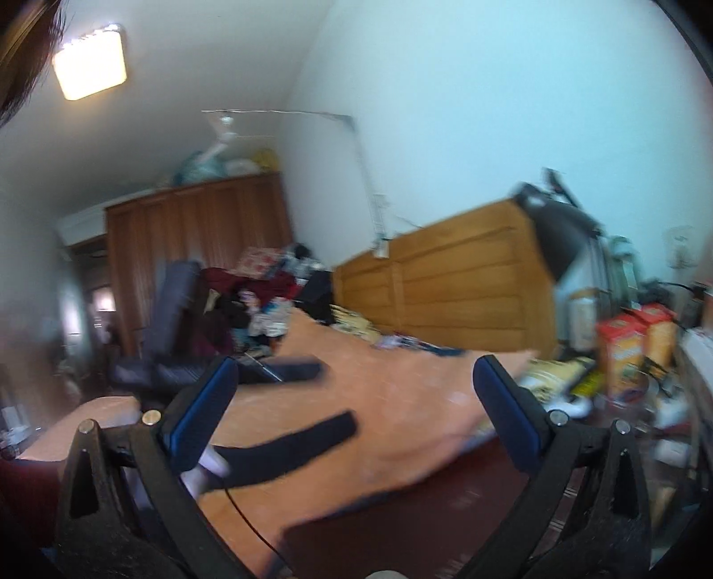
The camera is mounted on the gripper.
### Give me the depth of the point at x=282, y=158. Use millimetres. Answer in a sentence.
The point at x=282, y=158 sits 2557 mm from the camera.

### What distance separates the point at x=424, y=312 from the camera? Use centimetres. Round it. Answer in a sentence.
The point at x=424, y=312 sits 100 cm from the camera.

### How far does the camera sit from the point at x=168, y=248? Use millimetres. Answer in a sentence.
In camera coordinates, the point at x=168, y=248 has a depth of 2156 mm.

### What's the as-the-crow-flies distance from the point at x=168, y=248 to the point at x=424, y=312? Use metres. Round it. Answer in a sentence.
The segment joining the point at x=168, y=248 and the point at x=424, y=312 has a length of 2.35 m.

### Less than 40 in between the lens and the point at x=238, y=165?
no

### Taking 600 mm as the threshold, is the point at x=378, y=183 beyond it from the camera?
yes

